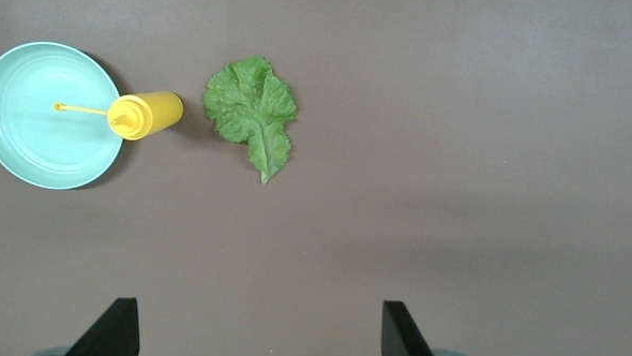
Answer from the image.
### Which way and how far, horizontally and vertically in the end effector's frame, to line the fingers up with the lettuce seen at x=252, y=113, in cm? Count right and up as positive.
-3.9, 7.6

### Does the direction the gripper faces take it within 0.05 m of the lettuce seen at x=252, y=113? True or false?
false

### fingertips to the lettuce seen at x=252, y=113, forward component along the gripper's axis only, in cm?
40.8

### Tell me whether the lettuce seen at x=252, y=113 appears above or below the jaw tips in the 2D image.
above

